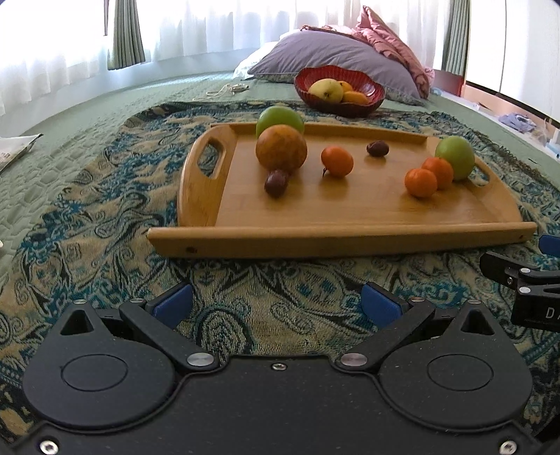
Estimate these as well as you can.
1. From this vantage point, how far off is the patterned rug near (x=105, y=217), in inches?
8.8
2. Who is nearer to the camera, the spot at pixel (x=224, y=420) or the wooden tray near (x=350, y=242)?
spot at pixel (x=224, y=420)
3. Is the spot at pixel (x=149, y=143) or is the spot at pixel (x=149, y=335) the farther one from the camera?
spot at pixel (x=149, y=143)
